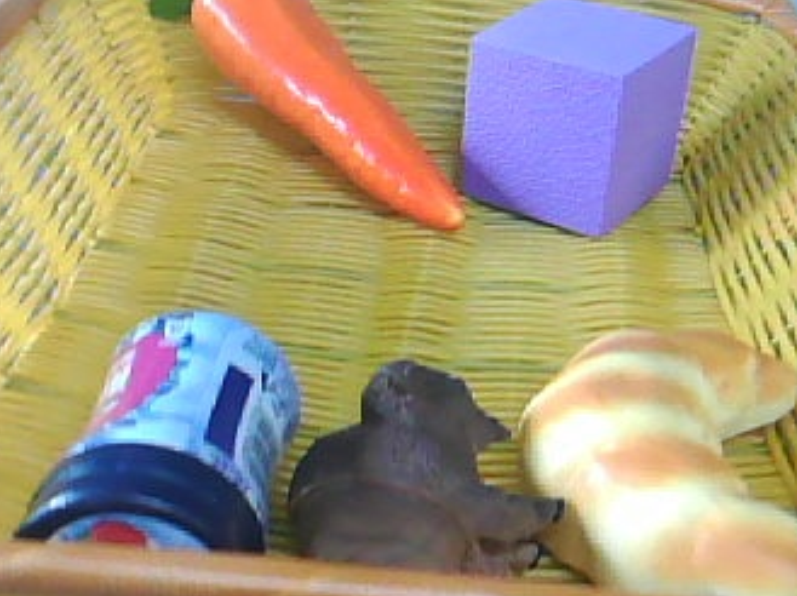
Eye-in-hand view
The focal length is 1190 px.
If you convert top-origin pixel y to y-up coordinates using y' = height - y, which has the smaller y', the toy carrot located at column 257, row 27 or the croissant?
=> the croissant
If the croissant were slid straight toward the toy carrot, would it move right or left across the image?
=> left
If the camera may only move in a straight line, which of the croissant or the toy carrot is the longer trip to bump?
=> the toy carrot
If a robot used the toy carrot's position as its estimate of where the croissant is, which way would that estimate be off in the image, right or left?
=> left
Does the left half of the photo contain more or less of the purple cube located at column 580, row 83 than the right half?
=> less
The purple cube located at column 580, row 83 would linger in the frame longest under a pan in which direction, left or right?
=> right
